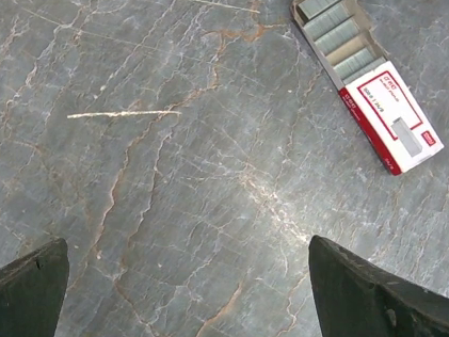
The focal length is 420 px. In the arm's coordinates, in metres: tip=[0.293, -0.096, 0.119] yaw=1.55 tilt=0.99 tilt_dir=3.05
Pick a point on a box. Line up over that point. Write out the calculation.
Box: pixel (374, 93)
Going straight down, the gripper lands at: (168, 248)
Gap right in the image ≈ 0.135 m
Gap up in the image ≈ 0.101 m
Image right, in the arm's axes = (cos(yaw), sin(yaw)) = (cos(1.55), sin(1.55)) = (0.021, 1.000)
Image up, in the arm's axes = (-sin(yaw), cos(yaw)) = (-1.000, 0.021)
Move = gap right * image right + gap up * image up = 0.135 * (0.021, 1.000) + 0.101 * (-1.000, 0.021) = (-0.098, 0.137) m
Target = tip + move = (0.293, -0.096) + (-0.098, 0.137) = (0.195, 0.041) m
Distance to move = sqrt((-0.098)^2 + 0.137^2) = 0.168 m
Lined up before moving (within 0.02 m)? 0.168 >= 0.02, so no
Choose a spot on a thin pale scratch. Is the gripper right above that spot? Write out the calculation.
Thin pale scratch: pixel (147, 112)
Going straight down, the gripper lands at: (168, 248)
Gap right in the image ≈ -0.014 m
Gap up in the image ≈ 0.086 m
Image right, in the arm's axes = (cos(yaw), sin(yaw)) = (cos(1.55), sin(1.55)) = (0.021, 1.000)
Image up, in the arm's axes = (-sin(yaw), cos(yaw)) = (-1.000, 0.021)
Move = gap right * image right + gap up * image up = -0.014 * (0.021, 1.000) + 0.086 * (-1.000, 0.021) = (-0.086, -0.012) m
Target = tip + move = (0.293, -0.096) + (-0.086, -0.012) = (0.207, -0.108) m
Distance to move = sqrt((-0.086)^2 + (-0.012)^2) = 0.087 m
Lined up (within 0.02 m)? 0.087 >= 0.02, so no
